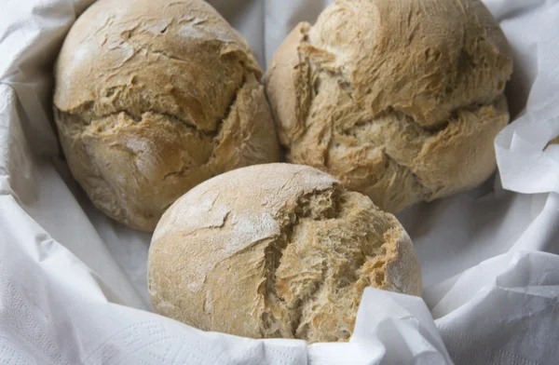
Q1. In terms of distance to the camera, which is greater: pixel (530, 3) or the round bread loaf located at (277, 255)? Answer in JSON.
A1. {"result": "pixel (530, 3)"}

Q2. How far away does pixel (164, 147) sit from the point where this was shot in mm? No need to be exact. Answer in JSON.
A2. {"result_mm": 409}

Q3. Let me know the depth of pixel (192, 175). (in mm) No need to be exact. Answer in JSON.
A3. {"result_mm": 417}

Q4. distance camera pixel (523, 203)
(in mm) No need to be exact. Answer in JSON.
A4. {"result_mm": 432}

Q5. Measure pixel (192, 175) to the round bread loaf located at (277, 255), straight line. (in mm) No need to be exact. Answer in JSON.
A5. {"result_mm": 81}

